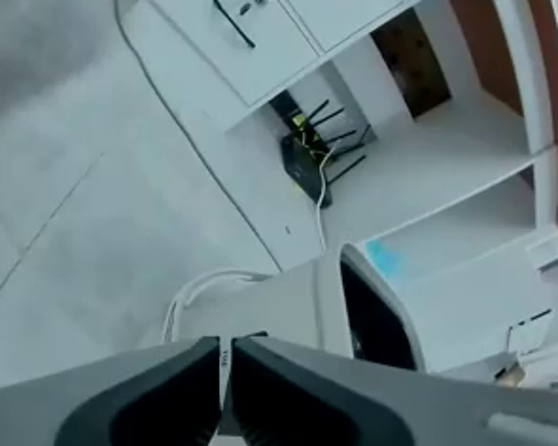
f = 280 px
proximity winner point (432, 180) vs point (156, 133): point (156, 133)
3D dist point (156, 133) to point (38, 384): 44 centimetres
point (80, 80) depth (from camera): 31 centimetres
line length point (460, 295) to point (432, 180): 94 centimetres
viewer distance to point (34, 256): 20 centimetres
